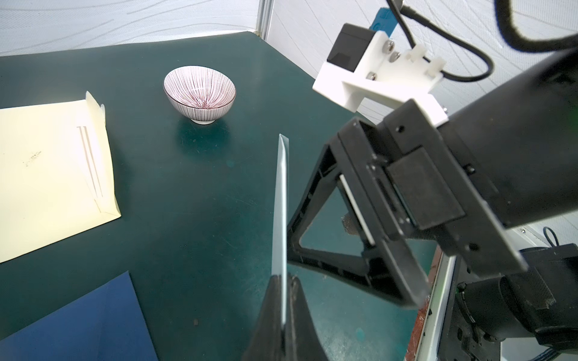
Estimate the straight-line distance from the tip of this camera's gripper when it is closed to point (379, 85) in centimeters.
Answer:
11.8

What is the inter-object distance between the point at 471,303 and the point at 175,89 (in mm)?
540

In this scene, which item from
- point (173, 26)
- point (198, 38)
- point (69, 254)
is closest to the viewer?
point (69, 254)

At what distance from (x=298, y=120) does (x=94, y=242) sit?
37.7cm

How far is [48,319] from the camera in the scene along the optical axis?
7.08 inches

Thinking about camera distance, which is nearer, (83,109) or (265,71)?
(83,109)

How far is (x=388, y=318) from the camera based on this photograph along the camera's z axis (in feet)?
0.858

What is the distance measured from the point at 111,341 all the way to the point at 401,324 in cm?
31.9

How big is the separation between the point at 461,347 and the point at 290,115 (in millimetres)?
435

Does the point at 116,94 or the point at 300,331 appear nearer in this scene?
the point at 300,331

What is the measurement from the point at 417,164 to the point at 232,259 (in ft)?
0.753

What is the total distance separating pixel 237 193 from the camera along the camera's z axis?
30.6 cm

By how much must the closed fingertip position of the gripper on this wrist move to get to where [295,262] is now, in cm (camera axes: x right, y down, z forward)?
(0.6, 0.7, 4.4)

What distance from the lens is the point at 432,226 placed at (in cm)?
8.2

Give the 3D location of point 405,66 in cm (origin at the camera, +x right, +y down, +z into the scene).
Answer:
(7.2, -6.1, 12.2)

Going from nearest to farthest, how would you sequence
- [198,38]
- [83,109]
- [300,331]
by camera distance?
[300,331]
[83,109]
[198,38]

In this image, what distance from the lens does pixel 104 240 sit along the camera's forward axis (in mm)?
226

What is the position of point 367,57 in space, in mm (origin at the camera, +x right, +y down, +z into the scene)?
(51, -68, 127)

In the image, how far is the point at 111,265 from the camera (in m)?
0.214

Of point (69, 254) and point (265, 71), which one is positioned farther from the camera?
point (265, 71)

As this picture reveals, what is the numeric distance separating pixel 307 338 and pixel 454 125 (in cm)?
10.0

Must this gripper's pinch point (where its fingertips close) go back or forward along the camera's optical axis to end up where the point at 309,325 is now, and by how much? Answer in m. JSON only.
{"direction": "back", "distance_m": 0.029}

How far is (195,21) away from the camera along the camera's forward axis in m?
0.528

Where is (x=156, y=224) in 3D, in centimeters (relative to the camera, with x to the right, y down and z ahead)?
(-15.9, 5.9, 25.0)

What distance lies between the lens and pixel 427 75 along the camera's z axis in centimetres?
11.9

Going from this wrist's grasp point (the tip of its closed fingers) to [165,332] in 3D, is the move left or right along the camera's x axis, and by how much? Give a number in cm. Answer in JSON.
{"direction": "left", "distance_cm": 11.7}

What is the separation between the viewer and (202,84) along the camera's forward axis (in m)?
0.376
